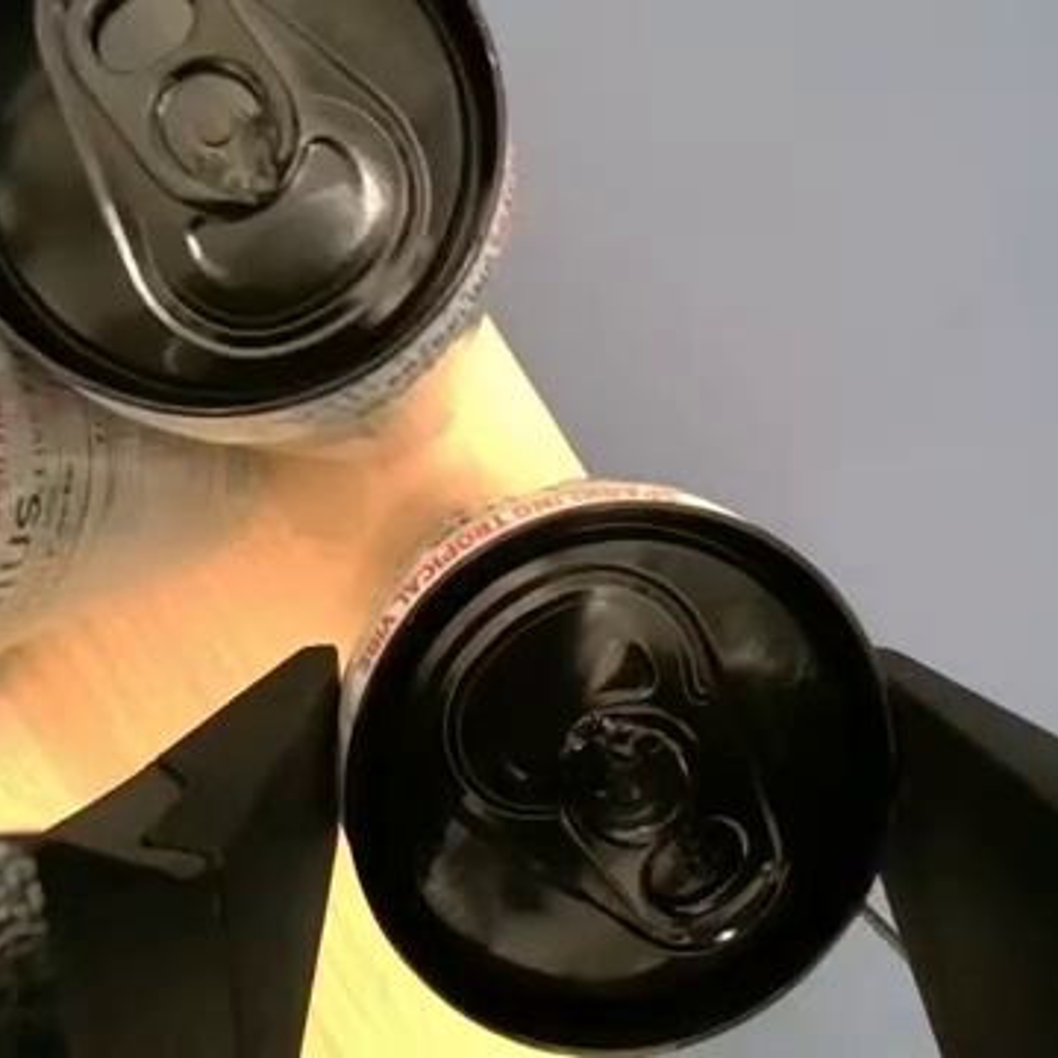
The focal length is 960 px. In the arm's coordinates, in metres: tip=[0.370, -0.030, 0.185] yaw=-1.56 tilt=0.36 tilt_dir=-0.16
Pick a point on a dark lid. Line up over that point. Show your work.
Dark lid: pixel (615, 747)
Spot straight below the gripper: (618, 697)
Offset right in the image ≈ -0.002 m
Offset up in the image ≈ -0.003 m
Image right, in the arm's axes = (cos(yaw), sin(yaw)) = (cos(-1.56), sin(-1.56)) = (0.011, -1.000)
Image up, in the arm's axes = (-sin(yaw), cos(yaw)) = (1.000, 0.011)
Move = offset right · image right + offset up · image up = -0.002 · (0.011, -1.000) + (-0.003) · (1.000, 0.011) = (-0.003, 0.002) m
New position = tip + move = (0.370, -0.030) + (-0.003, 0.002) = (0.367, -0.028) m
Length of the move = √((-0.003)² + 0.002²) = 0.004 m
Already lined up (within 0.02 m)? 0.004 < 0.02, so yes
